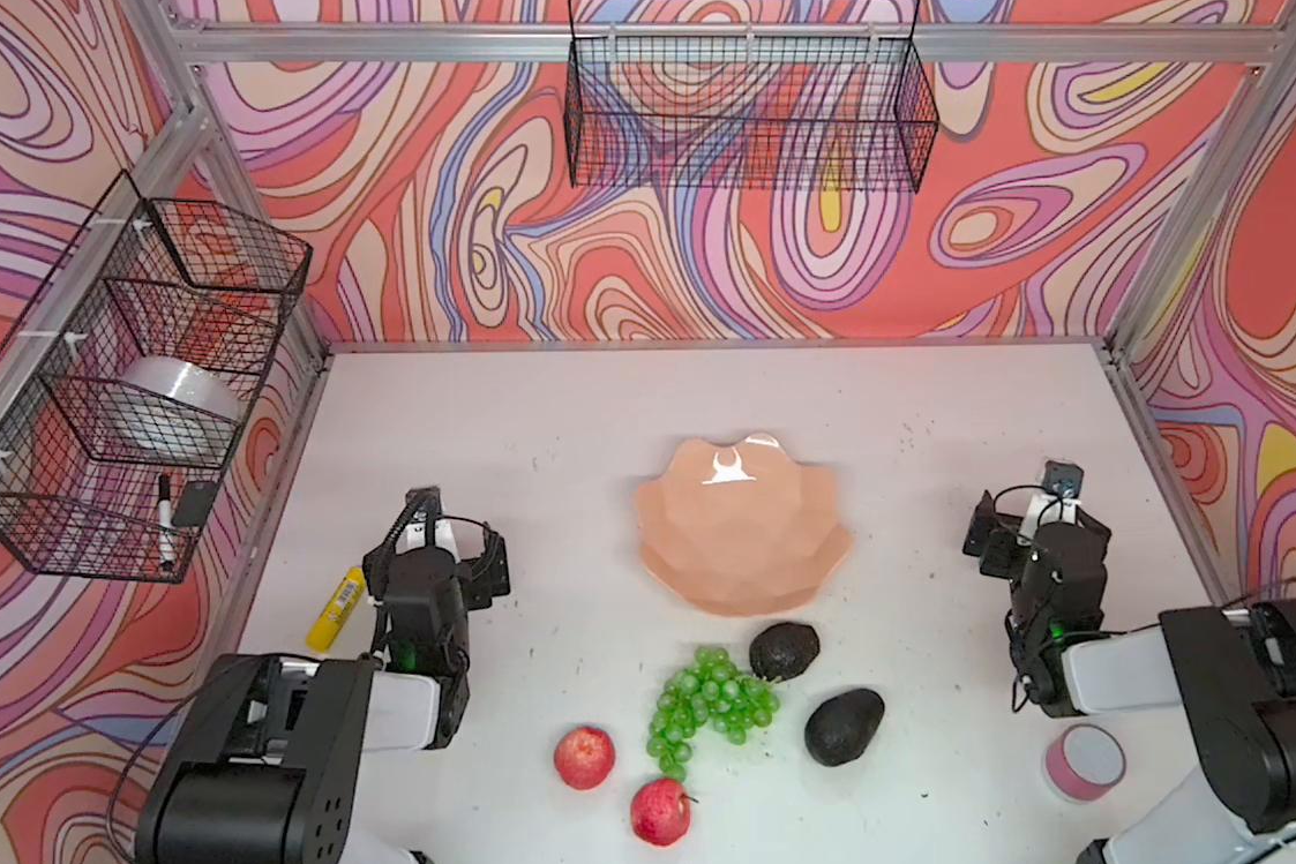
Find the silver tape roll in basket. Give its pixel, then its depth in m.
(157, 395), 0.701 m
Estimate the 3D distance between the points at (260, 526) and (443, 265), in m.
0.418
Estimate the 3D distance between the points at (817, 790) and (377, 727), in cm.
45.6
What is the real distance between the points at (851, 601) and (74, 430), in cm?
78.6
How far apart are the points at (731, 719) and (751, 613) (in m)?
0.114
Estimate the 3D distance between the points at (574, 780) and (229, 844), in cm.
41.5
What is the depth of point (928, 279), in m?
1.185
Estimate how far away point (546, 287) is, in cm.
120.4
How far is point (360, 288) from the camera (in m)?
1.196
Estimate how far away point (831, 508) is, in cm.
108.6
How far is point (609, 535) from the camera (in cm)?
102.8
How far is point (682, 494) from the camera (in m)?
1.031
